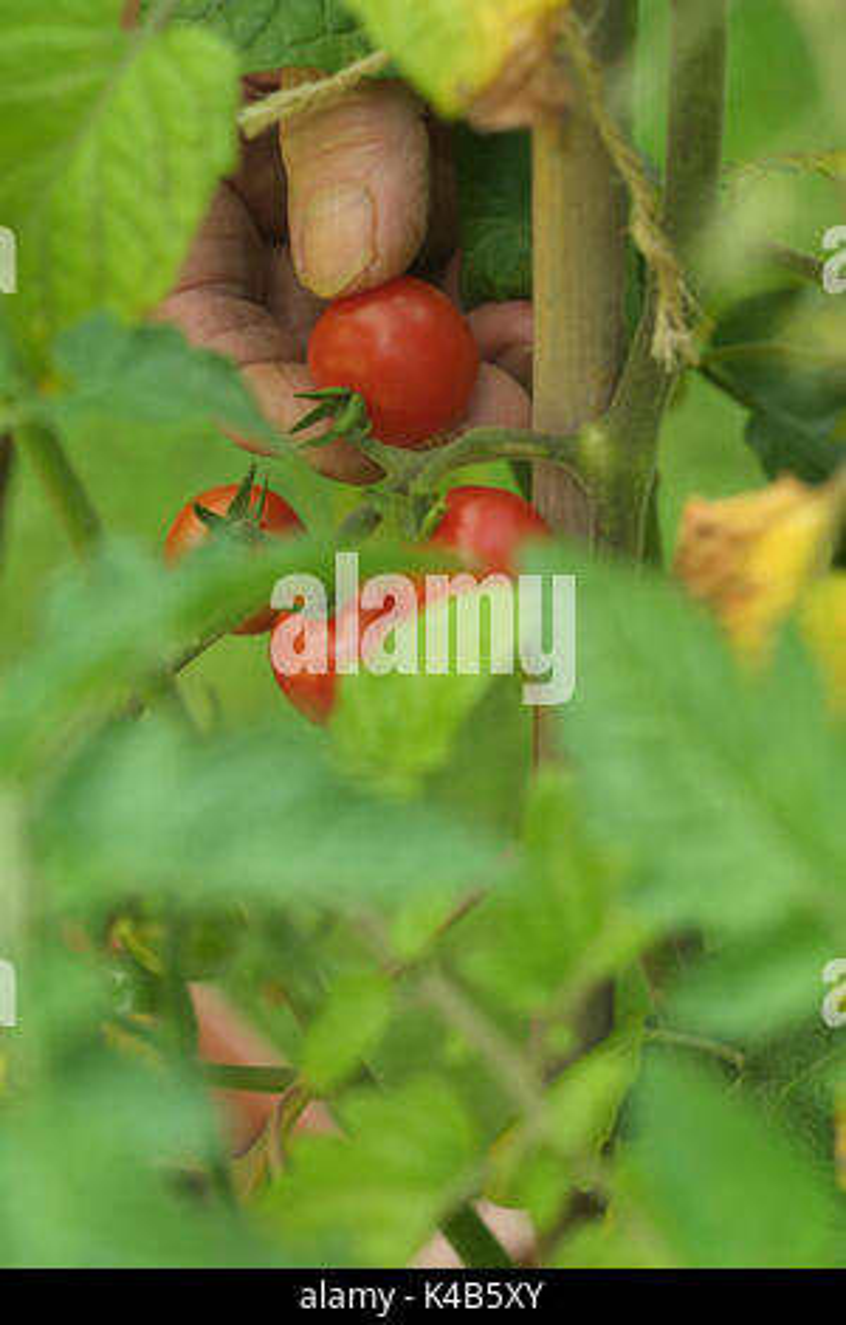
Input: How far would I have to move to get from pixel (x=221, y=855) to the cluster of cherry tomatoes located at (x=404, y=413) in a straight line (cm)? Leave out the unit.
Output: 18.0
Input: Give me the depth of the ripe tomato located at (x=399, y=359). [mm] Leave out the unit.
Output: 388
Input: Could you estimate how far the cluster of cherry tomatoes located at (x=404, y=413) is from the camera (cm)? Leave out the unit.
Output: 39.9
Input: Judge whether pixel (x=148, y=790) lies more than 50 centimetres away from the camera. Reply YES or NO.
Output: NO.
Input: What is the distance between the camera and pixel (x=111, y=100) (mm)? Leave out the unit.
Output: 291
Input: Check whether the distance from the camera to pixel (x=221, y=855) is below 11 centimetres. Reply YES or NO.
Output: NO.
